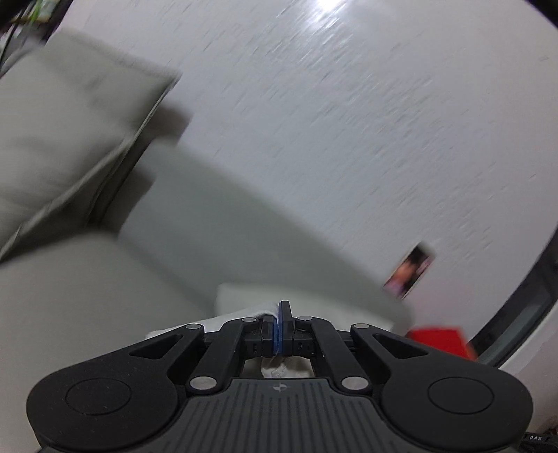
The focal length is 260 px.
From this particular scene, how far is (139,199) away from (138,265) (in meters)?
0.157

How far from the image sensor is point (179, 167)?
56.5cm

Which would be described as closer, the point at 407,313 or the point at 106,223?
the point at 106,223

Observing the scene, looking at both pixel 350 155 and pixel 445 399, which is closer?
pixel 445 399

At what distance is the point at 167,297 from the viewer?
52.2 centimetres

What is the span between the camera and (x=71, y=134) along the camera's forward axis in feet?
1.197

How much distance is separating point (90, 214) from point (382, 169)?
2.490 feet

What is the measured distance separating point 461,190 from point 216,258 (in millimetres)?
643

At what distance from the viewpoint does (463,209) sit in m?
0.567

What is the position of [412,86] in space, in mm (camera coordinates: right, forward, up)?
(322, 494, 389)

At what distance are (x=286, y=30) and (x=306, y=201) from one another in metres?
0.464

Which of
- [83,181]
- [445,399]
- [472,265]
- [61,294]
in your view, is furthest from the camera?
[472,265]

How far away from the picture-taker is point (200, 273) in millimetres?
558

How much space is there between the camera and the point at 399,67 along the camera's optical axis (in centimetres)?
48.3

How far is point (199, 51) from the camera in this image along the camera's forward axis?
1.780 feet

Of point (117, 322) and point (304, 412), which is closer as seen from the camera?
point (304, 412)

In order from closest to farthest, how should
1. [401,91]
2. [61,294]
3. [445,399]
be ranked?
[445,399] < [61,294] < [401,91]

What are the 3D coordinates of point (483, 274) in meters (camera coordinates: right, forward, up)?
(0.606, 0.602, -0.091)

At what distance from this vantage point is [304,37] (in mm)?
498

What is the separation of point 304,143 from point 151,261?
45.9 centimetres

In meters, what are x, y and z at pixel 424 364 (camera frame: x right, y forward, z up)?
(0.042, 0.062, -0.036)

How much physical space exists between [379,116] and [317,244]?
1.163 feet

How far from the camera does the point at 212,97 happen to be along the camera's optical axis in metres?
0.585
